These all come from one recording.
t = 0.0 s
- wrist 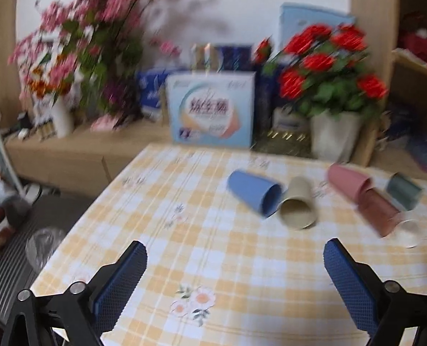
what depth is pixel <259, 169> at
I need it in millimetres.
566
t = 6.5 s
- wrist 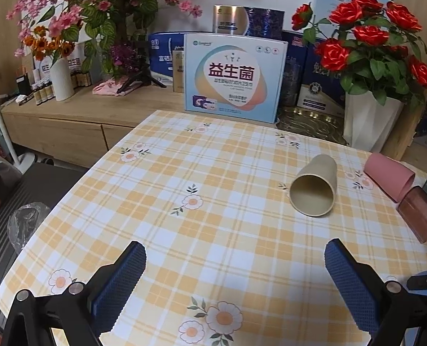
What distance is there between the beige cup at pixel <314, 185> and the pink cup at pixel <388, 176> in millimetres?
169
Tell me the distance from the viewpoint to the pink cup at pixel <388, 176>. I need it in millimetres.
330
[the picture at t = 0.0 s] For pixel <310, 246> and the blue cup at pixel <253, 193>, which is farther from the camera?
blue cup at pixel <253, 193>
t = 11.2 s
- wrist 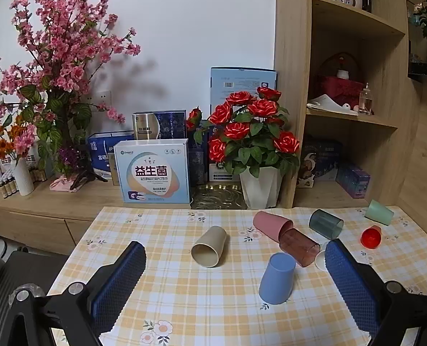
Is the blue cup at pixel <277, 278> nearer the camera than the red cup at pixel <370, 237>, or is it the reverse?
blue cup
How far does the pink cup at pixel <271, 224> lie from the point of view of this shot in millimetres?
583
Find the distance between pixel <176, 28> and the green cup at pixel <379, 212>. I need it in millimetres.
1111
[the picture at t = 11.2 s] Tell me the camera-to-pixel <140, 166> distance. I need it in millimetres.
779
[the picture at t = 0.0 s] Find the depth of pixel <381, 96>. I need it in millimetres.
385
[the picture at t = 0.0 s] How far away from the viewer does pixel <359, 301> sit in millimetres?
64
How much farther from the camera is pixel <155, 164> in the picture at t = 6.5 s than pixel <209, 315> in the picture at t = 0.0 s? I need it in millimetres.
136
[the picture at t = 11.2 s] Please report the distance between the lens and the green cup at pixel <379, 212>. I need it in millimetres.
615
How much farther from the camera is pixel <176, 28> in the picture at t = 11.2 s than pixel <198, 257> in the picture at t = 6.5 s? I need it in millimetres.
567
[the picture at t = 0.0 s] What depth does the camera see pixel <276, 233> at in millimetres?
384
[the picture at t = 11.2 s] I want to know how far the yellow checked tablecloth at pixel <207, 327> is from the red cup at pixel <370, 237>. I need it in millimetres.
533
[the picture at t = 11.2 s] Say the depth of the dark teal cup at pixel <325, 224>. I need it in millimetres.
581
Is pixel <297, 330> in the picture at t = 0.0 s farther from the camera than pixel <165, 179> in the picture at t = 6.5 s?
No.
